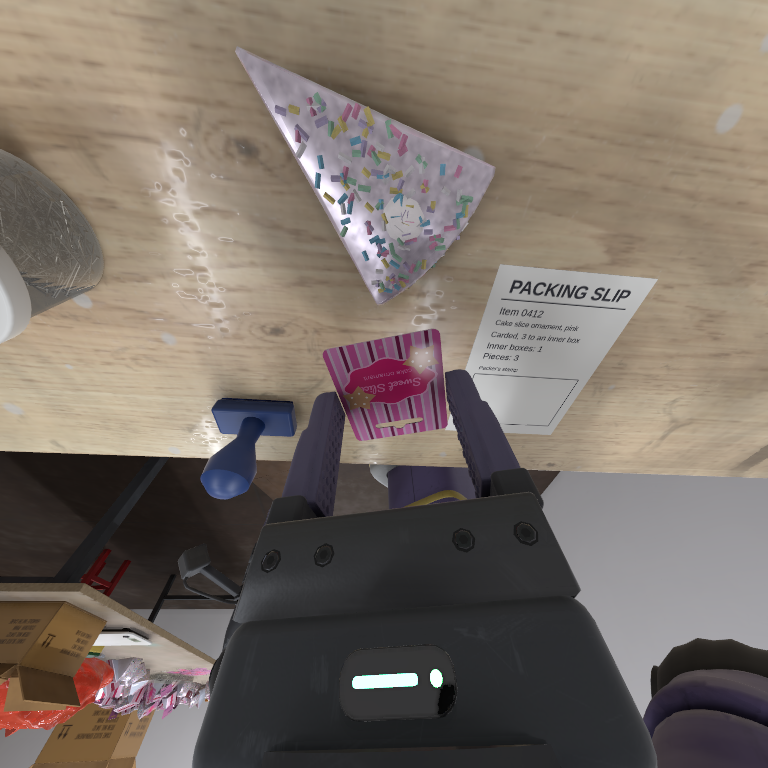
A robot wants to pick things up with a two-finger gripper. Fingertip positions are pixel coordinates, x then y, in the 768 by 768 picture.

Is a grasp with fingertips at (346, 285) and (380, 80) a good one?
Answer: Yes

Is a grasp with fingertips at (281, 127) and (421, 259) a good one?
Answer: No

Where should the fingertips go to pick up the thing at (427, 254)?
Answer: [[315, 230], [490, 116]]

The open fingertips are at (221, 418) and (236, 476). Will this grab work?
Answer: Yes

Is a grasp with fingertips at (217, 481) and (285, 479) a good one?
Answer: No

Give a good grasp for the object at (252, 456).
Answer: [[205, 453], [274, 451]]

